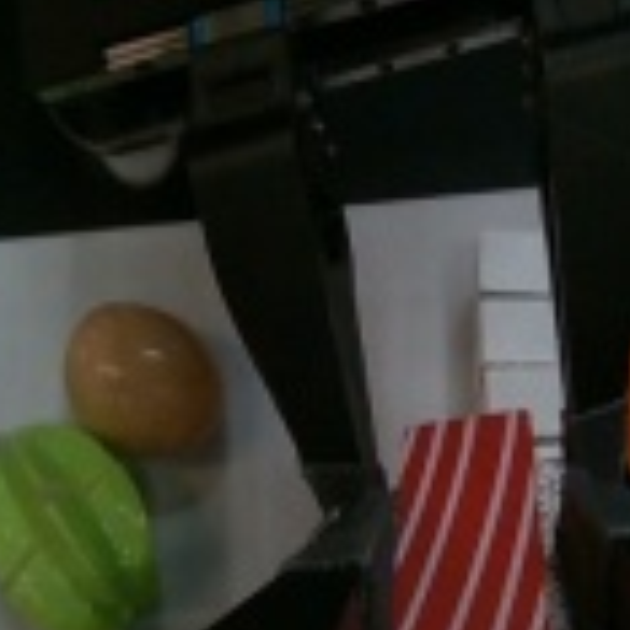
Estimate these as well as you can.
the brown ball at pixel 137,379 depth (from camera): 31.8 centimeters.
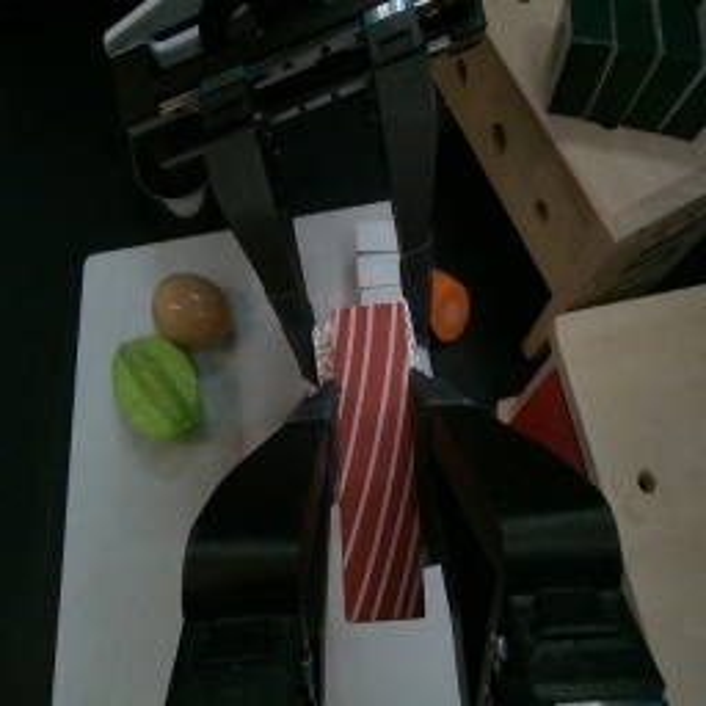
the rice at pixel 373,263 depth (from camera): 32.7 centimeters.
